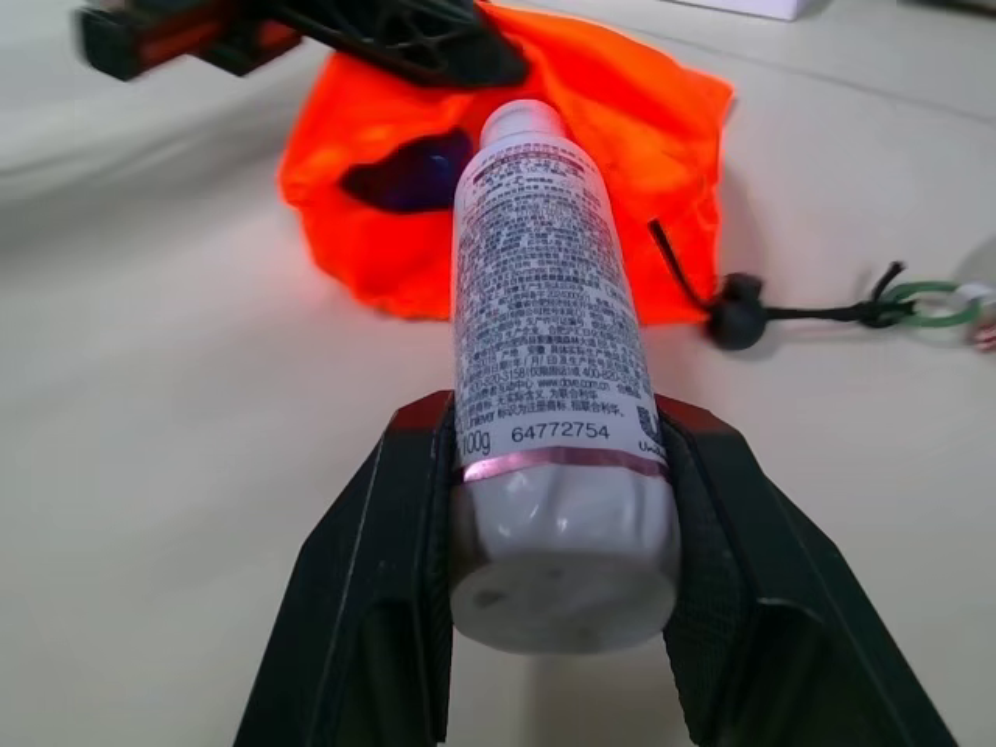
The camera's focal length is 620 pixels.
What depth would a depth sensor at the camera report for the white tube?
Answer:
3.7 in
For my lab report, what is the width of the white tube?
Answer:
1.1 in
